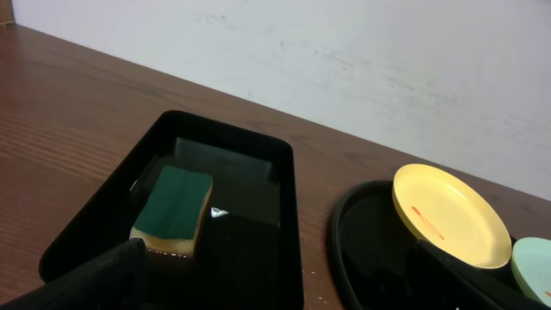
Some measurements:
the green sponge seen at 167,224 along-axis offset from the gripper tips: 5.1 in
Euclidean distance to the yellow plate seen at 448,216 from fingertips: 17.4 in
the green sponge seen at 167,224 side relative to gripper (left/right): left
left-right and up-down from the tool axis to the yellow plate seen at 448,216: 10.6 in to the right, 8.1 in down
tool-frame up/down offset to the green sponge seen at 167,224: 3.8 in down
